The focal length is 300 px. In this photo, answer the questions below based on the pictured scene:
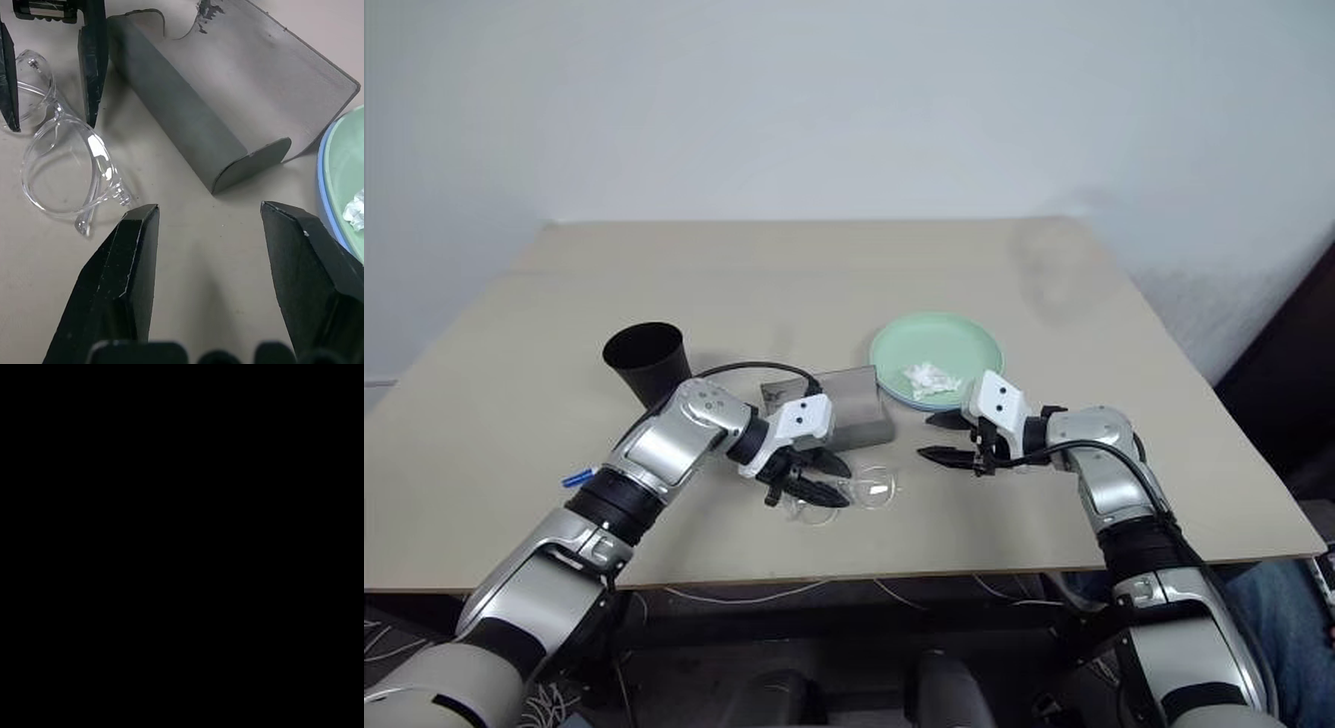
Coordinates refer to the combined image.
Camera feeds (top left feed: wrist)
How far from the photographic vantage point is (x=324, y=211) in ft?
0.472

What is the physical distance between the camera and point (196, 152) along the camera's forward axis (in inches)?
6.25

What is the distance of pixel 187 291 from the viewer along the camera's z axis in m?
0.137

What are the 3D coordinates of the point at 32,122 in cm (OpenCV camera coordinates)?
(-8.9, -3.6, 17.6)

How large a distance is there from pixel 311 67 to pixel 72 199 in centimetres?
16.3

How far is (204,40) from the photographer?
0.815 feet

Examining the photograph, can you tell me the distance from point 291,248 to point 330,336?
0.85 inches

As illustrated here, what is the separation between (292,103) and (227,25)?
0.085 meters

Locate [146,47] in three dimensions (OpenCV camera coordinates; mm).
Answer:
(-23, -84, 186)

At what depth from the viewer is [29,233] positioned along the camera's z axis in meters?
0.141

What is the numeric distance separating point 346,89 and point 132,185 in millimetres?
136

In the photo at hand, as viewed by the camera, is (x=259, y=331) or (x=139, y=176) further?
(x=139, y=176)

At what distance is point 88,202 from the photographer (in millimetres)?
155

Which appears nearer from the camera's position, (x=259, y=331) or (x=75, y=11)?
(x=259, y=331)

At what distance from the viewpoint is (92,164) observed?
0.551ft

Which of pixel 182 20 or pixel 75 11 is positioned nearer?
pixel 75 11

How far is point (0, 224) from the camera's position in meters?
0.141
